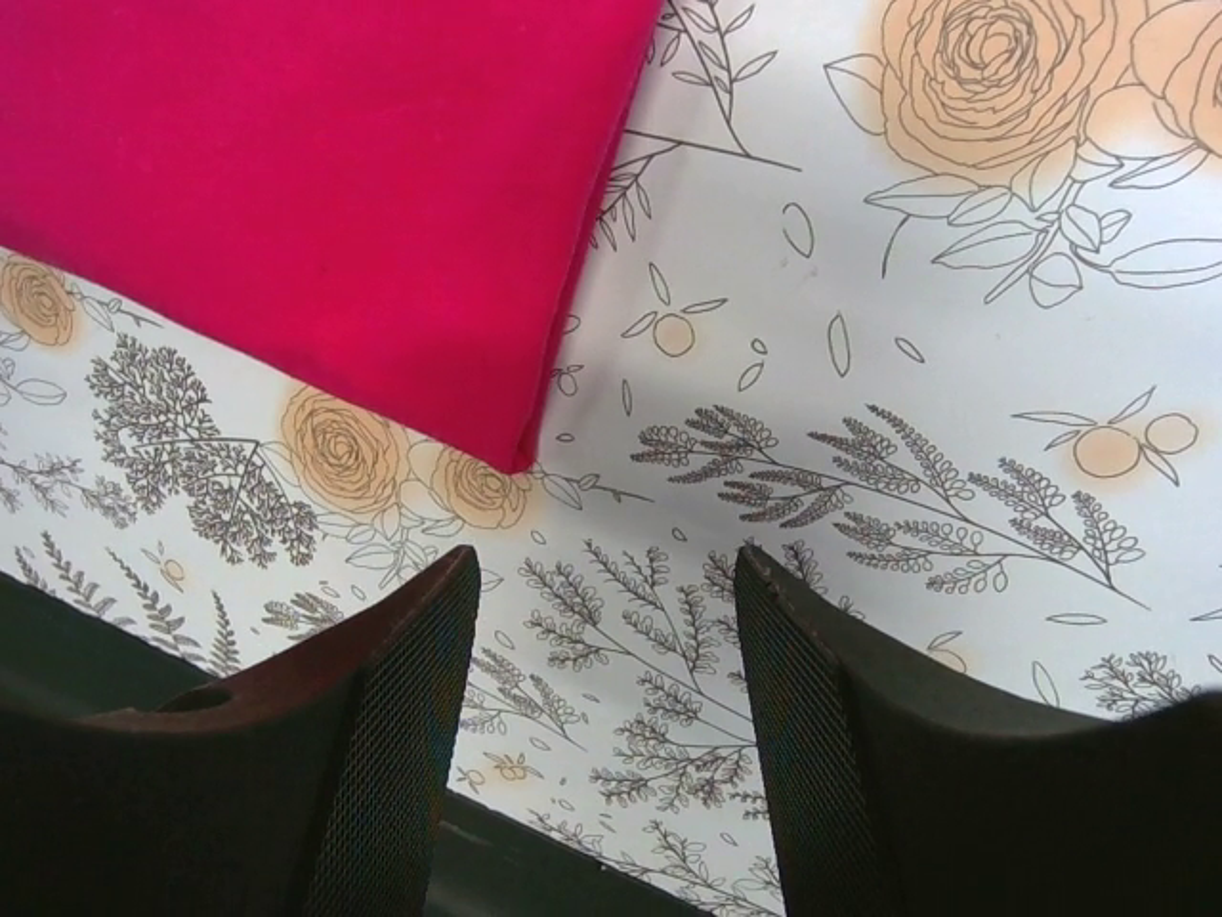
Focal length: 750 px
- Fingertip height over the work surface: 3 cm.
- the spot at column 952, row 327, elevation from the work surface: 0 cm.
